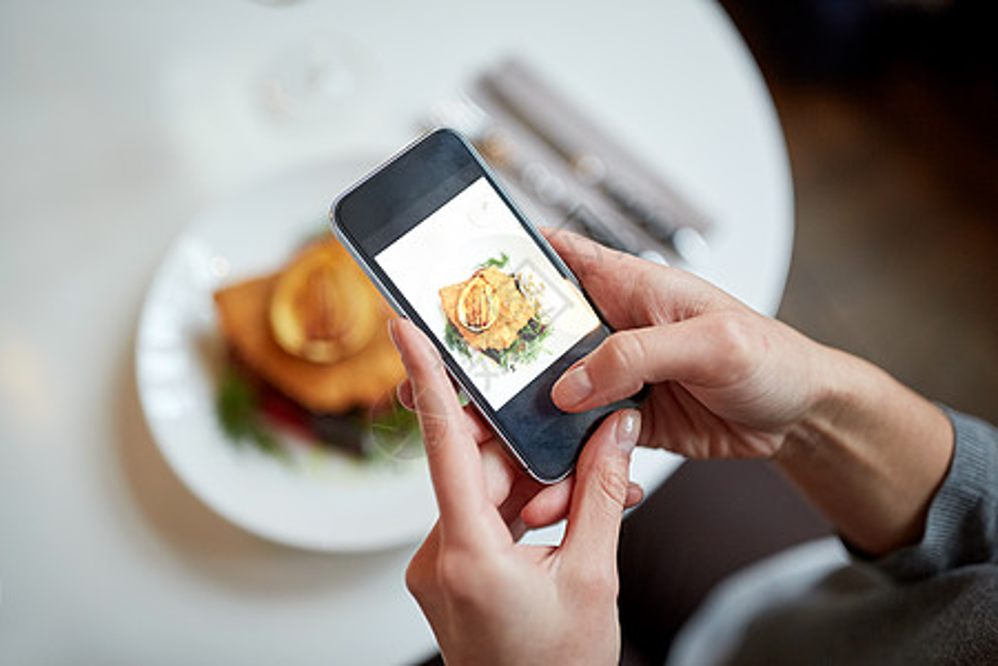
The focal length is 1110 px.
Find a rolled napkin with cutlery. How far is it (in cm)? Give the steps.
Location: (573, 167)
Endpoints: (460, 94), (704, 258)
Size in pixels = √((704 - 460)² + (258 - 94)²) = 294 px
Actual size ≈ 21.2 cm
Distance from the camera = focal length · actual size / size in pixels = 1110 · 21.2 / 294 = 80.0 cm
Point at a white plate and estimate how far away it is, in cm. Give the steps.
Location: (194, 365)
Endpoints: (207, 214), (318, 547)
Size in pixels = √((318 - 207)² + (547 - 214)²) = 351 px
Actual size ≈ 23.0 cm
Distance from the camera = focal length · actual size / size in pixels = 1110 · 23.0 / 351 = 72.7 cm
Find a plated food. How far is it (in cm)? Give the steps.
Location: (309, 354)
Endpoints: (302, 249), (316, 440)
Size in pixels = √((316 - 302)² + (440 - 249)²) = 192 px
Actual size ≈ 12.8 cm
Distance from the camera = focal length · actual size / size in pixels = 1110 · 12.8 / 192 = 74.0 cm
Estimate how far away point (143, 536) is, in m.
0.711
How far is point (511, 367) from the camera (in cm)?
62.9
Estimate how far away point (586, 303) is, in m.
0.647
